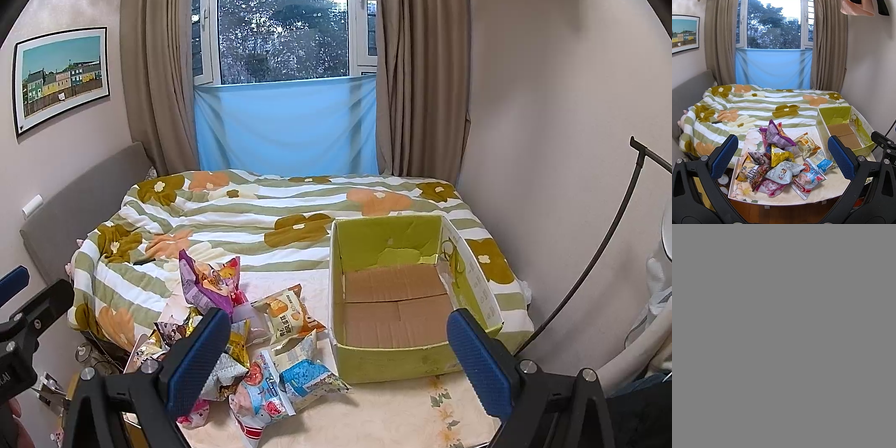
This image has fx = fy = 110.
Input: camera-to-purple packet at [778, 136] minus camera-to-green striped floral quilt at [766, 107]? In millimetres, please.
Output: -801mm.
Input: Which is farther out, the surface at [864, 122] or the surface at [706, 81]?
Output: The surface at [706, 81].
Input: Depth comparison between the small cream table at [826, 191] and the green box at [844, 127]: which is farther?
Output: The green box.
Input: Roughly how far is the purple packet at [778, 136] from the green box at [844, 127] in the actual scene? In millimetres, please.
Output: 489mm.
